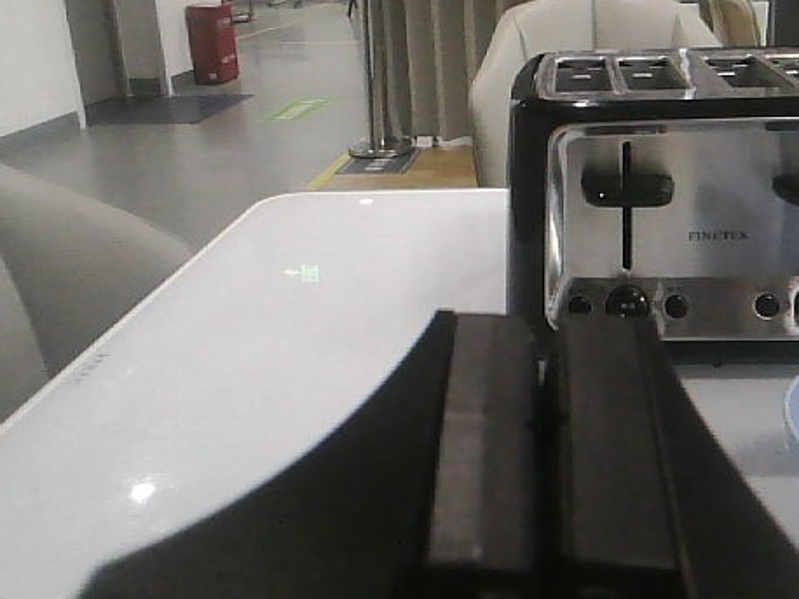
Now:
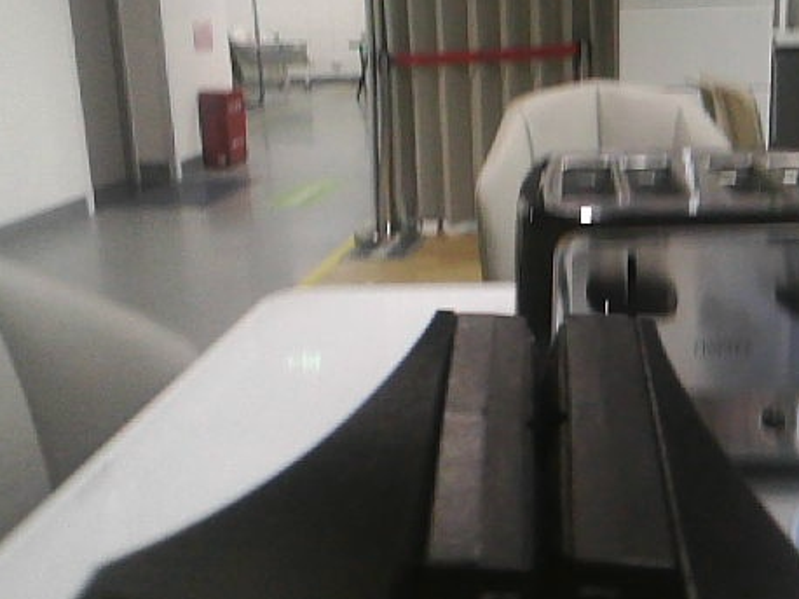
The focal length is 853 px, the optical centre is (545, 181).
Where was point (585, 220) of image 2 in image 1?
[580, 108]
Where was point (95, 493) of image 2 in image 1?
[95, 383]
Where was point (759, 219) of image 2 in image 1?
[757, 111]
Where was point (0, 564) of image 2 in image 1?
[2, 450]
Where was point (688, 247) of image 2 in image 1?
[684, 138]
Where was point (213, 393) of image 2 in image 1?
[210, 291]
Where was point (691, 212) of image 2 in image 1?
[688, 100]
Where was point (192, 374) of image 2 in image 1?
[189, 273]
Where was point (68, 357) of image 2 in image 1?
[63, 256]
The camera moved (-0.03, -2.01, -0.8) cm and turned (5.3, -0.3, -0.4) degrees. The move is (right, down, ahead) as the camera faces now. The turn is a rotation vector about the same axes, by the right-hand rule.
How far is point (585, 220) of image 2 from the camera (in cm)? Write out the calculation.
Match in image 1: (580, 108)
Lens distortion: small
With the camera's turn undone = (580, 108) rotated by (-5.3, 0.3, 0.4) degrees = (585, 187)
Parallax in y = 187 - 220 = -33 px
Pixels from centre = 187 - 181 = 6 px
Depth = (focal length * move down - pixels from centre * move ahead) / parallax = (853 * (-2.01) - 6 * (-0.8)) / (-33) = (-1714.53 - (-4.8)) / (-33) = -1709.73 / (-33) = 51.8 cm
